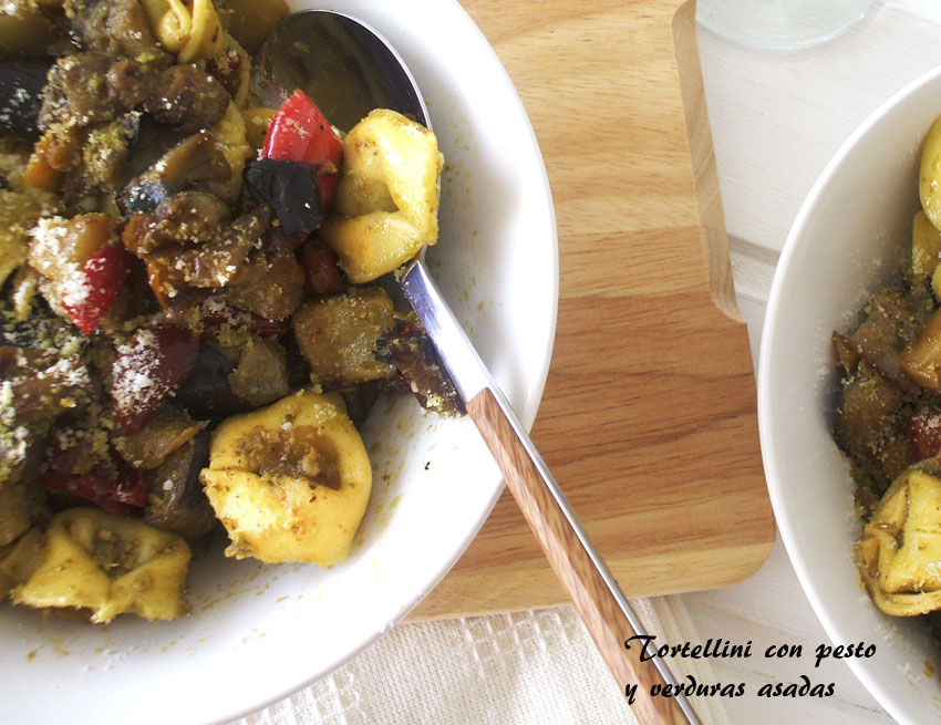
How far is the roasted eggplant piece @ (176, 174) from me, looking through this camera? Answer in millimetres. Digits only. 278
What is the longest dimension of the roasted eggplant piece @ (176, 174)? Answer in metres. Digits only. 0.026
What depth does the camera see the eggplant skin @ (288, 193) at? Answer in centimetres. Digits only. 27.9
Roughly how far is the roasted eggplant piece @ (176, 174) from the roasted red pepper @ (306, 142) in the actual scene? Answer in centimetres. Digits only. 3.0
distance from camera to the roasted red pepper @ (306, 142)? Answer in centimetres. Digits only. 28.6
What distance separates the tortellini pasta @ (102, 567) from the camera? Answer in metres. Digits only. 0.286
